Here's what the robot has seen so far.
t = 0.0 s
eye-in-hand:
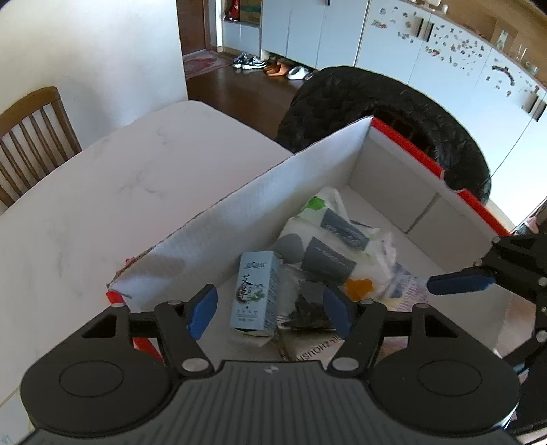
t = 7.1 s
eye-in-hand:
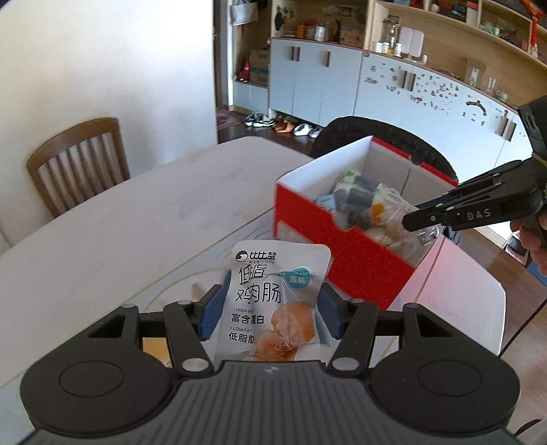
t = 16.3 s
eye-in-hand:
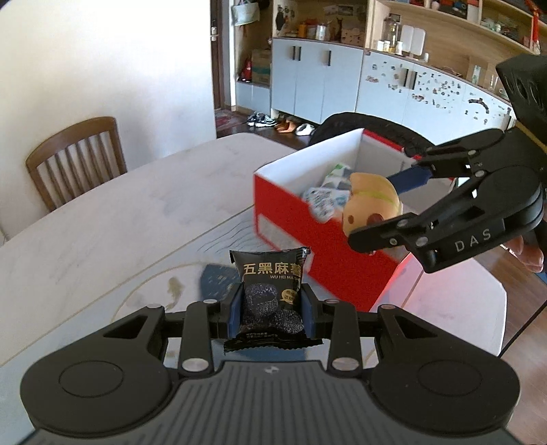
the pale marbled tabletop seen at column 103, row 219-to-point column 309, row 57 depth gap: 149 cm
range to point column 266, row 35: 217 cm
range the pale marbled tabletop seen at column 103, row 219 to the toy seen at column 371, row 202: 45 cm
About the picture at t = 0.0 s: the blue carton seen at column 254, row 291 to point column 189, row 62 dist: 279 cm
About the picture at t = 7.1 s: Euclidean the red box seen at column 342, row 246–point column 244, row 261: 17 cm
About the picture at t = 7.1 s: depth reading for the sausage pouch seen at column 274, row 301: 14 cm
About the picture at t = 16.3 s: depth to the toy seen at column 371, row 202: 17 cm
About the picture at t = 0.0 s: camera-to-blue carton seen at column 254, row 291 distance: 20 cm
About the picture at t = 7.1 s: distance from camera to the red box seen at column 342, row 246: 30 cm
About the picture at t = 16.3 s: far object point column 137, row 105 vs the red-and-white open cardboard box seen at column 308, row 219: point column 137, row 105
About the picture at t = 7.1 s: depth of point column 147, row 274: 35 cm
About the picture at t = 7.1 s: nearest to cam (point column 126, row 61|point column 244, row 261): point column 244, row 261
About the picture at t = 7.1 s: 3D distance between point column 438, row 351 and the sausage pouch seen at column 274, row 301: 10 cm
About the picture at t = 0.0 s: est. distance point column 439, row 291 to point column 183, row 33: 306 cm
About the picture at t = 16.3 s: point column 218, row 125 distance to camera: 264 cm
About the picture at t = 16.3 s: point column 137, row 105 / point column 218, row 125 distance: 177 cm
